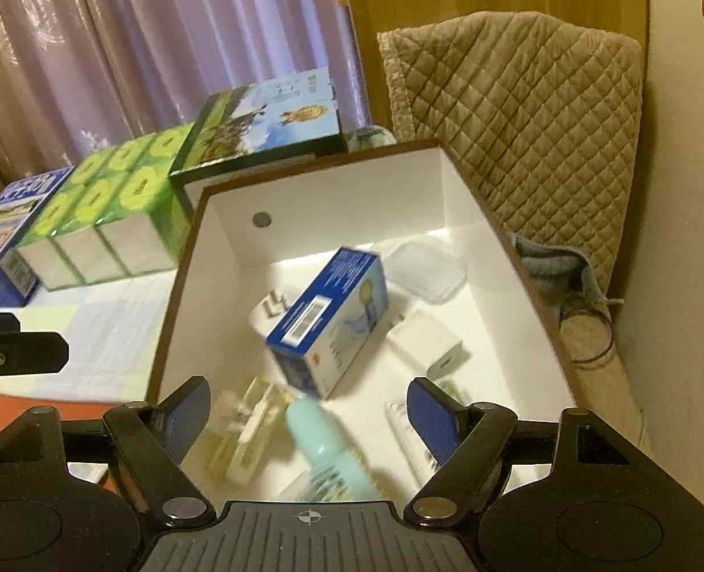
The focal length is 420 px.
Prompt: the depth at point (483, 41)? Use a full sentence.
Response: Relative to the camera, point (483, 41) sits at a depth of 0.501 meters.

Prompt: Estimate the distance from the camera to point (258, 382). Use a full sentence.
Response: The distance between the camera and point (258, 382) comes out to 0.348 meters.

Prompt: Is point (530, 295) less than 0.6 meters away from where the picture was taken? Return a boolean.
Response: true

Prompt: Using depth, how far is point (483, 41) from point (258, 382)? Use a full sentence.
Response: The estimated distance from point (258, 382) to point (483, 41) is 0.516 meters.

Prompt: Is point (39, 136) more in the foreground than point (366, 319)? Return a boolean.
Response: false

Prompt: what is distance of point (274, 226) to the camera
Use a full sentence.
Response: The camera sees point (274, 226) at a depth of 0.452 meters.

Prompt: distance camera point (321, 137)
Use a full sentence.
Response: Relative to the camera, point (321, 137) sits at a depth of 0.426 meters.

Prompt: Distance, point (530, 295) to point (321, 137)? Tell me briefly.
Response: Straight-line distance, point (530, 295) to point (321, 137): 0.275 meters.

